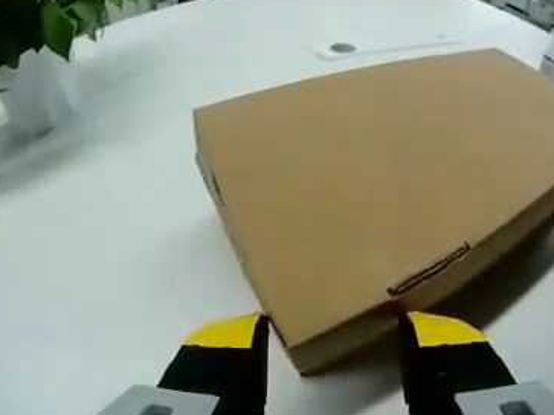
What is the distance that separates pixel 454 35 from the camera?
0.487 metres

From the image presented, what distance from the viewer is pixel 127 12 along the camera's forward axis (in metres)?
2.306

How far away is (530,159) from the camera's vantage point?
132 millimetres

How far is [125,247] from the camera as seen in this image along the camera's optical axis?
0.243 metres

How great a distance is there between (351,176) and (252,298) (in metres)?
0.113

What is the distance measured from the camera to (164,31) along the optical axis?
61.0 centimetres

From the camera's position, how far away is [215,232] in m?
0.246

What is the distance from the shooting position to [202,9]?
27.38 inches

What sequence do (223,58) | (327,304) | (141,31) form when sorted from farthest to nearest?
(141,31), (223,58), (327,304)

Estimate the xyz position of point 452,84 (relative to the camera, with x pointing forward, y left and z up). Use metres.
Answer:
(0.181, -0.116, 0.082)

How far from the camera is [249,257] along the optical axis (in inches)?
4.72

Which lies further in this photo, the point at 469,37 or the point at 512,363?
the point at 469,37

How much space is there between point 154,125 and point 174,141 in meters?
0.050

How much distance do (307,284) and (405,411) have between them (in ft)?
0.377

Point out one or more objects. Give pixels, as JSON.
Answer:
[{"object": "white bench", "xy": [66, 269]}]

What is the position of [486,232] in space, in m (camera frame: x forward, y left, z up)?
(0.109, -0.083, -0.012)

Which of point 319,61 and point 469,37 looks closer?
point 319,61

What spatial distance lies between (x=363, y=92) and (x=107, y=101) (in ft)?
1.296
